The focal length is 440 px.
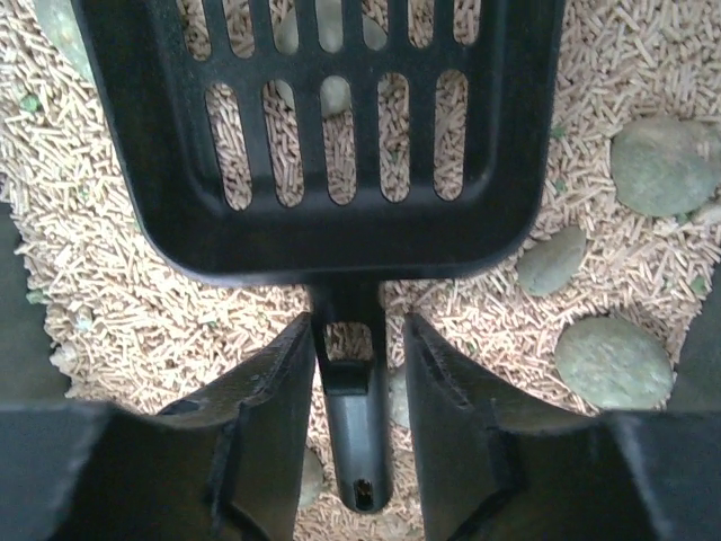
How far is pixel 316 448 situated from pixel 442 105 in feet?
0.320

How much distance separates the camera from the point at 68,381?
0.179 metres

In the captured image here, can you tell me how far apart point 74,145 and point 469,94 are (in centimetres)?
11.6

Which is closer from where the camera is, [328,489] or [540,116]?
[540,116]

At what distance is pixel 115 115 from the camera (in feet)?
0.331

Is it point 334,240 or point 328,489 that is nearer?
point 334,240

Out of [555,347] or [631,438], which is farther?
[555,347]

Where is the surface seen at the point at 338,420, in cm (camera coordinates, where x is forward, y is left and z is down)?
(14.0, 0.8, 4.8)

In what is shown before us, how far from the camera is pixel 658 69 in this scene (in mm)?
123

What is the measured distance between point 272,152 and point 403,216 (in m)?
0.043

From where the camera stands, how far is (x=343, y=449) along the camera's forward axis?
146 millimetres

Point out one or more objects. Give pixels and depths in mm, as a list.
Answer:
- black scoop (338, 242): 122 mm

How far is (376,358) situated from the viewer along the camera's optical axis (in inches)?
5.25

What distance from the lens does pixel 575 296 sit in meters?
0.149

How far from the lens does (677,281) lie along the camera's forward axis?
0.141 meters

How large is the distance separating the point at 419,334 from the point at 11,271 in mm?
140

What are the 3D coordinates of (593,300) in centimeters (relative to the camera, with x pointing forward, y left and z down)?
(14.9, -7.8, 1.0)

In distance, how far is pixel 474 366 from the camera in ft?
0.326
